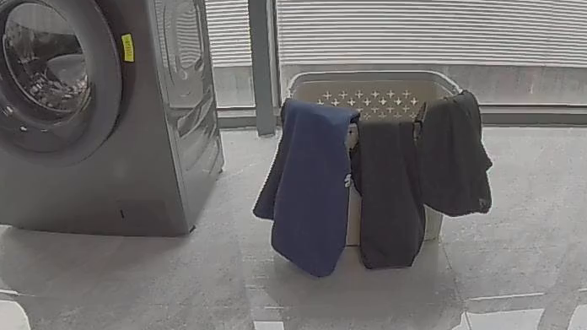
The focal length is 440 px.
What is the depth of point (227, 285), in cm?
90.3
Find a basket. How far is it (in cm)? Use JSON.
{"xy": [385, 95], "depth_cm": 109.9}
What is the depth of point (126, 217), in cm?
101.0
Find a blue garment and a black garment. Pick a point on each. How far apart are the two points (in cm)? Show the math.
Blue garment: pixel (306, 186), depth ~ 86.1 cm
Black garment: pixel (452, 159), depth ~ 85.6 cm
Offset across the image ~ 29.4 cm
Depth offset = 86.1 - 85.6 = 0.5 cm
Straight-line distance = sqrt(offset across the image**2 + depth offset**2) = sqrt(29.4**2 + 0.5**2) = 29.4 cm
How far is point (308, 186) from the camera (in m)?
0.86
